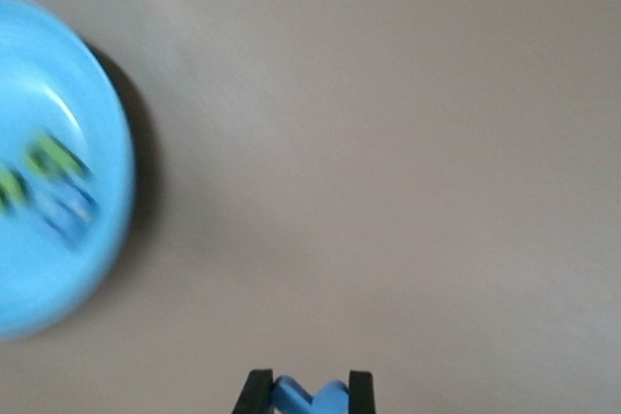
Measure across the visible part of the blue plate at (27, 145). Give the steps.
Real size ≈ 19.4 cm
Edges: (27, 0), (27, 333)
Size in pixels = 333 − 0 = 333 px
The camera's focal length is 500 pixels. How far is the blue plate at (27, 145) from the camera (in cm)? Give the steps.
Depth = focal length × real size ÷ size in pixels = 500 × 19.4 ÷ 333 = 29.1 cm
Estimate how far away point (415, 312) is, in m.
0.301
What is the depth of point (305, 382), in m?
0.307
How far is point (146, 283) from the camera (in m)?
0.310
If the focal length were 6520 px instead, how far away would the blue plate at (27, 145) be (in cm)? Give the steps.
Depth = focal length × real size ÷ size in pixels = 6520 × 19.4 ÷ 333 = 379.8 cm
